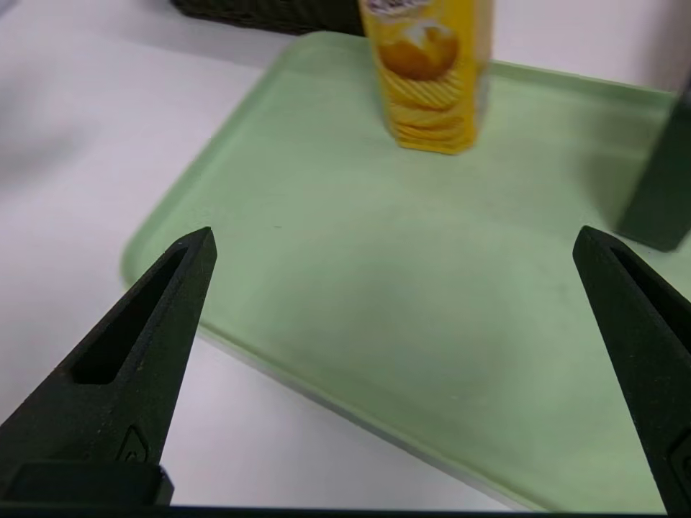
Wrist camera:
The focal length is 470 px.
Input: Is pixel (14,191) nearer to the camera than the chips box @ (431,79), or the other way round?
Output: The chips box @ (431,79)
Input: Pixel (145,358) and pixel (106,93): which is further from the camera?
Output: Pixel (106,93)
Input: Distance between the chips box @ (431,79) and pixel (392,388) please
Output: 6.9 in
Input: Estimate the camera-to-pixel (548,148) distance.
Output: 12.1 in
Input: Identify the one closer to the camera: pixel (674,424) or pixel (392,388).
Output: Pixel (674,424)
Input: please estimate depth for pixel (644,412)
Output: 3.4 in
